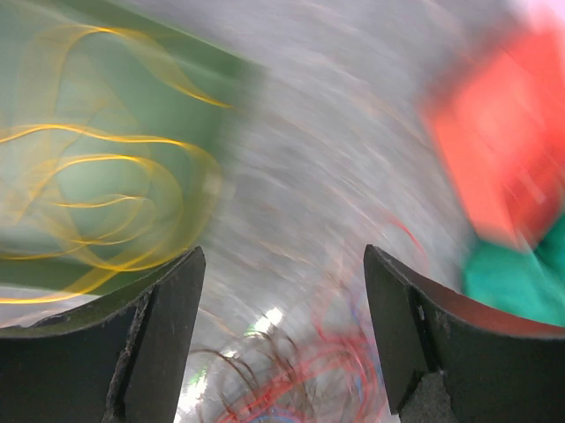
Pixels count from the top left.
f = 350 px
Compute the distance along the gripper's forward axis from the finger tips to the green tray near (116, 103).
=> 15.1 centimetres
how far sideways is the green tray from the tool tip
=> left by 12.9 centimetres
